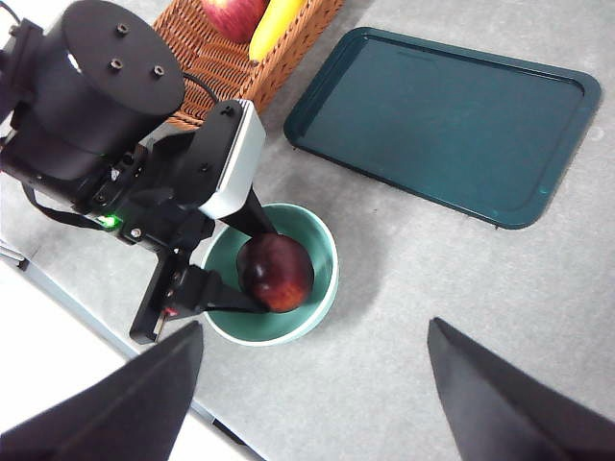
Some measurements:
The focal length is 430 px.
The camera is 35.5 centimeters above the work surface.
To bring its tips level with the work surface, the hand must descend 23.6 centimeters.
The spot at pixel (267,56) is 5.9 centimeters above the work surface.
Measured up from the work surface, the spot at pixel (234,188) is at 17.9 centimeters.
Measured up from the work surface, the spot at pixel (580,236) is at 0.0 centimeters.
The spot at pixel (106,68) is 24.9 centimeters above the work surface.
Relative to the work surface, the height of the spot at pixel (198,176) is 18.5 centimeters.
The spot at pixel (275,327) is 3.5 centimeters above the work surface.
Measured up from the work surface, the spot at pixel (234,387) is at 0.0 centimeters.
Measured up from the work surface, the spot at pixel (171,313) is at 13.0 centimeters.
